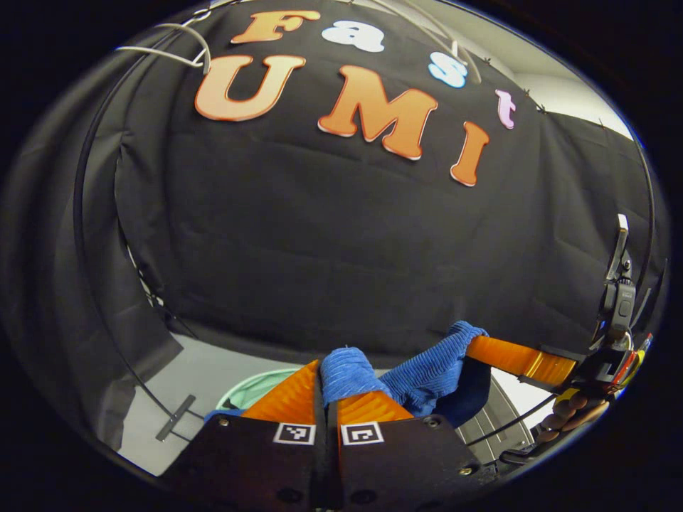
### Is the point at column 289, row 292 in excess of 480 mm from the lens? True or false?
true

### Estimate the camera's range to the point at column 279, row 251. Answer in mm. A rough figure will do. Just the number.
721

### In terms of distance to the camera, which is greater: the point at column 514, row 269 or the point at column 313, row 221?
point at column 514, row 269

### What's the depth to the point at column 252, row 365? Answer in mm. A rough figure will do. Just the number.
835

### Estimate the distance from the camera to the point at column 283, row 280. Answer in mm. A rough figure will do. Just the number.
775

